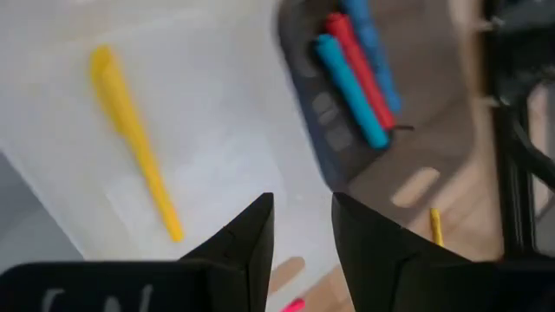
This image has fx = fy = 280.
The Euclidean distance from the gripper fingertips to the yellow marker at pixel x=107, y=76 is 15cm.
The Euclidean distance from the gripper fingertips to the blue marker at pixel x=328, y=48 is 17cm.
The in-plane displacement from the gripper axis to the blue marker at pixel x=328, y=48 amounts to 3cm to the right and 6cm up.
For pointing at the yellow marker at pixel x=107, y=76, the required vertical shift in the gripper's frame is up.
